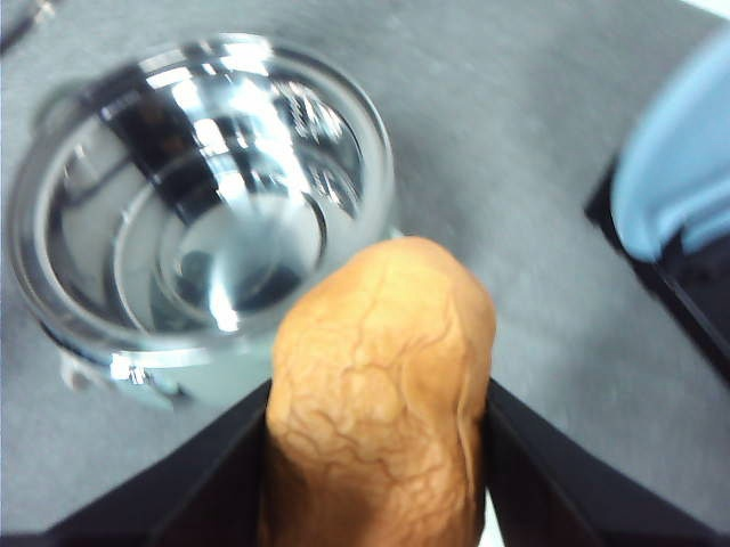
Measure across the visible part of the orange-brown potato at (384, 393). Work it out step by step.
Actual size ~ 4.4 cm
Edges: (272, 387), (485, 400)
Size in the image = sqrt((485 - 272)**2 + (400 - 387)**2) = 213 px
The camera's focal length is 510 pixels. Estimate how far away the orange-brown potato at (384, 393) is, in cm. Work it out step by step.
Depth = focal length * actual size / size in the image = 510 * 4.4 / 213 = 10.5 cm
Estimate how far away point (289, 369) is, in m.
0.102
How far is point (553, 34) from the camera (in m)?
0.538
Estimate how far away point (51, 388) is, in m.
0.406
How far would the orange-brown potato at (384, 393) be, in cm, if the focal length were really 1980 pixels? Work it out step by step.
Depth = focal length * actual size / size in the image = 1980 * 4.4 / 213 = 40.9 cm
